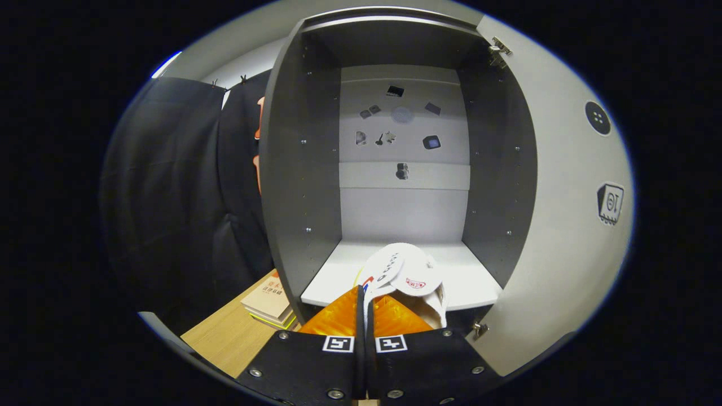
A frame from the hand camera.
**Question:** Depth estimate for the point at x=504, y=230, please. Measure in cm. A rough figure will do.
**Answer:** 26 cm

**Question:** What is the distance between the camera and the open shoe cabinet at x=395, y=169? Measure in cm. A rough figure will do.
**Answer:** 47 cm

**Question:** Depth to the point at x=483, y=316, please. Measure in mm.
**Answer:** 236 mm

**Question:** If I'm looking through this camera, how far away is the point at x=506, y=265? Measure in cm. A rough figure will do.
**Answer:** 24 cm

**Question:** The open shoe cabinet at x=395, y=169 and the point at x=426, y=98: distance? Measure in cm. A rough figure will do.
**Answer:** 27 cm

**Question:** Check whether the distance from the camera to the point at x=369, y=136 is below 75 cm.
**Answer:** yep

